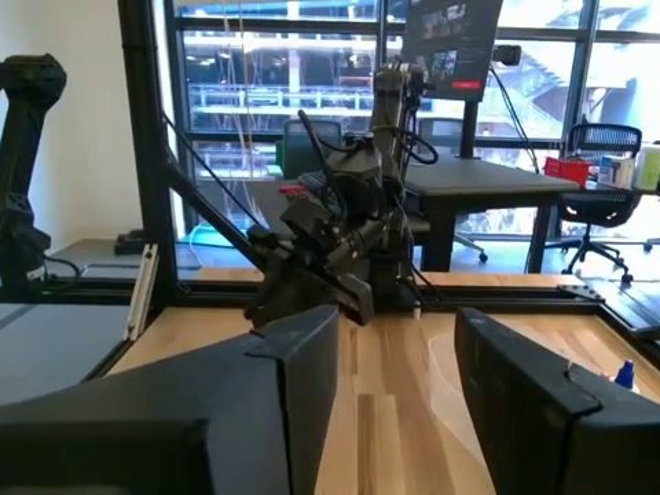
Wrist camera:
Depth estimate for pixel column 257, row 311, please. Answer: 1.6 ft
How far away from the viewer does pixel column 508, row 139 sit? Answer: 11.2 ft
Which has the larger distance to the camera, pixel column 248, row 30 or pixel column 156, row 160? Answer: Pixel column 248, row 30
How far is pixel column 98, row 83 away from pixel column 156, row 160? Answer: 10.3 ft
